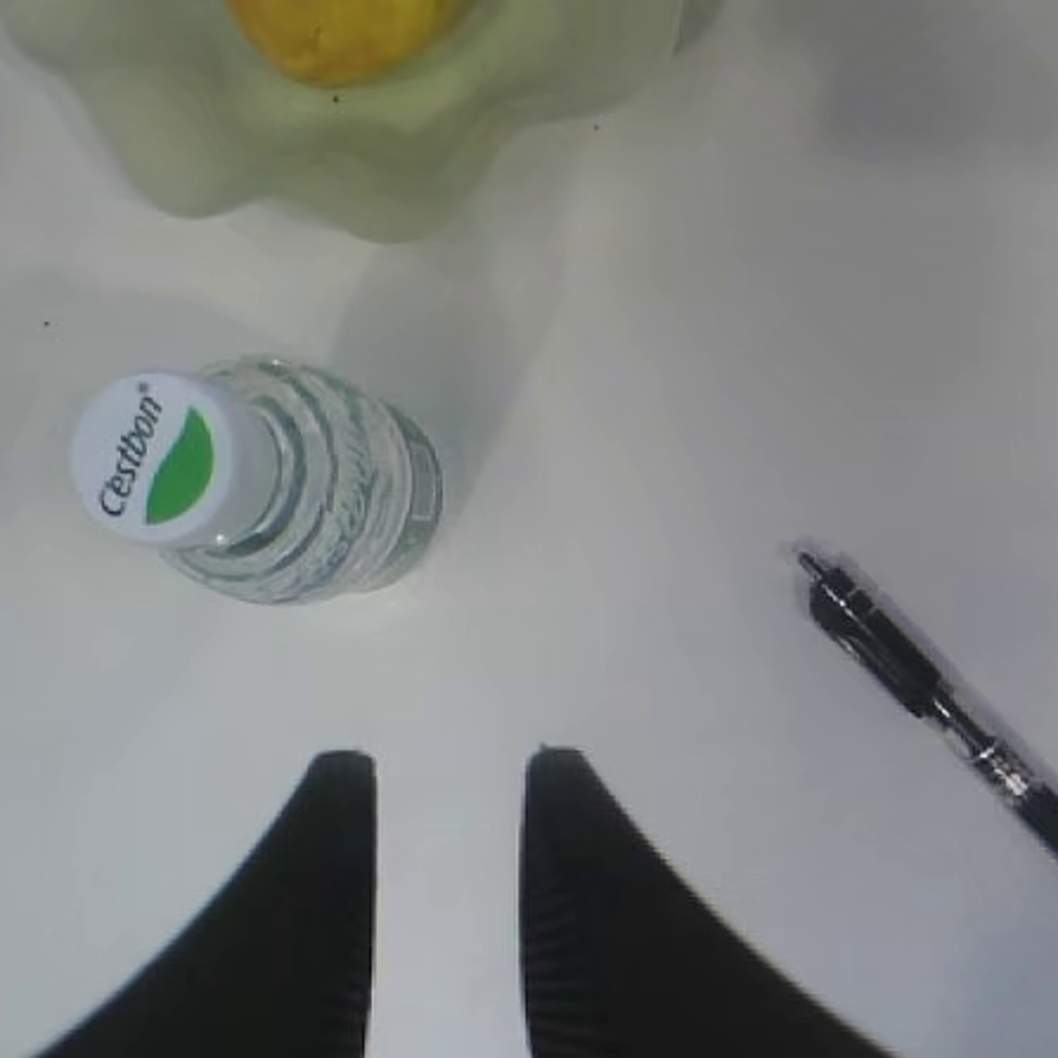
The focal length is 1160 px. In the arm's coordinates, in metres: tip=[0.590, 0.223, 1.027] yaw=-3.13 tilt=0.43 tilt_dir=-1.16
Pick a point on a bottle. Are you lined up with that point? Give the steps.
Bottle: at (278, 484)
Going straight down, the gripper lands at: (574, 653)
Gap right in the picture: about -0.049 m
Gap up in the picture: about 0.043 m
Picture right, in the arm's axes = (cos(yaw), sin(yaw)) = (cos(-3.13), sin(-3.13)) = (-1.000, -0.012)
Picture up, in the arm's axes = (-sin(yaw), cos(yaw)) = (0.012, -1.000)
Move = gap right * picture right + gap up * picture up = -0.049 * (-1.000, -0.012) + 0.043 * (0.012, -1.000) = (0.050, -0.042) m
Goal = tip + move = (0.590, 0.223) + (0.050, -0.042) = (0.640, 0.181) m
Distance to move = sqrt(0.050^2 + (-0.042)^2) = 0.065 m
Lined up (within 0.02 m)? 0.065 >= 0.02, so no
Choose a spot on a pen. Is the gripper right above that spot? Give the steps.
Pen: at (841, 604)
Going straight down, the gripper lands at: (574, 653)
Gap right in the picture: about 0.078 m
Gap up in the picture: about 0.017 m
Picture right, in the arm's axes = (cos(yaw), sin(yaw)) = (cos(-3.13), sin(-3.13)) = (-1.000, -0.012)
Picture up, in the arm's axes = (-sin(yaw), cos(yaw)) = (0.012, -1.000)
Move = gap right * picture right + gap up * picture up = 0.078 * (-1.000, -0.012) + 0.017 * (0.012, -1.000) = (-0.078, -0.018) m
Goal = tip + move = (0.590, 0.223) + (-0.078, -0.018) = (0.512, 0.205) m
Distance to move = sqrt((-0.078)^2 + (-0.018)^2) = 0.080 m
Lined up (within 0.02 m)? 0.080 >= 0.02, so no
